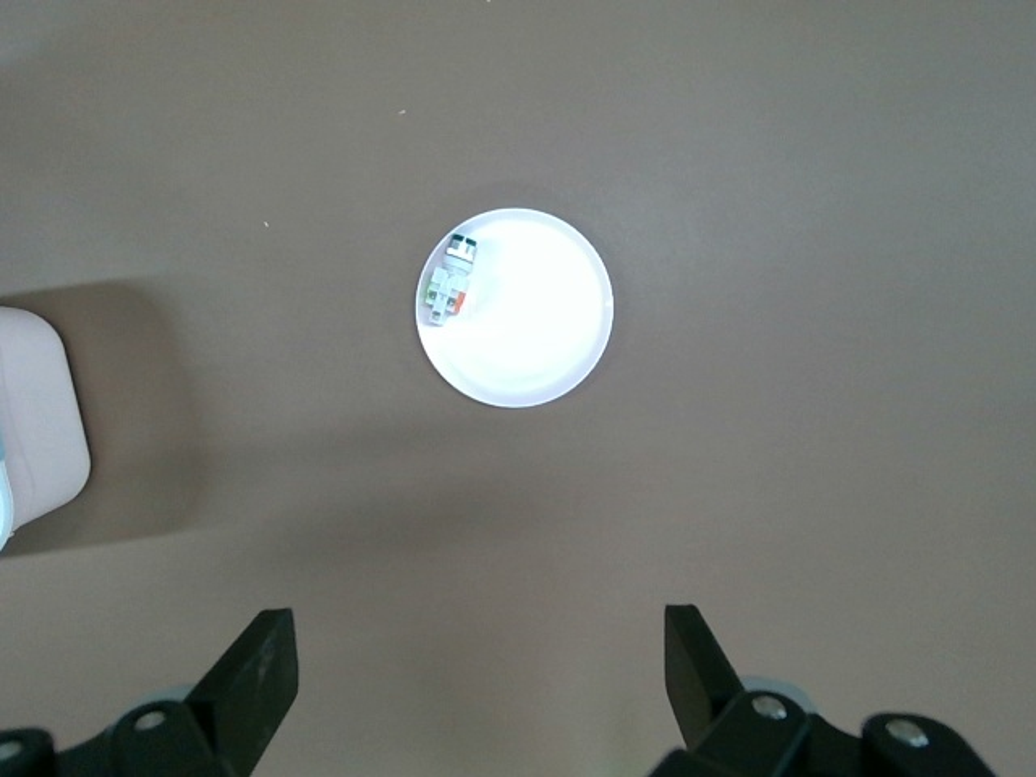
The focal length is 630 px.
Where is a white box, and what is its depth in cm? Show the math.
Position in the image: (44, 454)
Edges: (45, 322), (45, 513)
Size in the image = 513 - 322 = 191 px
Real size ≈ 17.8 cm
Depth = focal length × real size / size in the image = 630 × 17.8 / 191 = 58.7 cm
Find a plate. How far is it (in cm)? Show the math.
Position in the image: (526, 335)
Edges: (514, 209), (514, 407)
Size in the image = 407 - 209 = 198 px
Real size ≈ 18.4 cm
Depth = focal length × real size / size in the image = 630 × 18.4 / 198 = 58.5 cm
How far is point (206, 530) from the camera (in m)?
0.632
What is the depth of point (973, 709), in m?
0.639
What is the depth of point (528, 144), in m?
0.583
